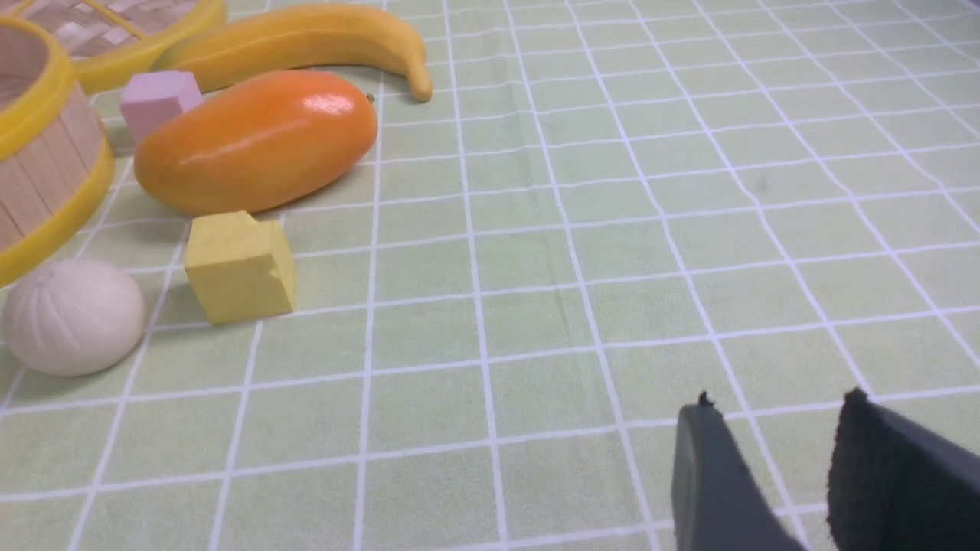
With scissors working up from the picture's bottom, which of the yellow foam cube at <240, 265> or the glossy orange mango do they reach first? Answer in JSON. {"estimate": "the yellow foam cube"}
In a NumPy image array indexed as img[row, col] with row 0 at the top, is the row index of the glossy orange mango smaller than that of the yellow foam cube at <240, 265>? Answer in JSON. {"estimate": "yes"}
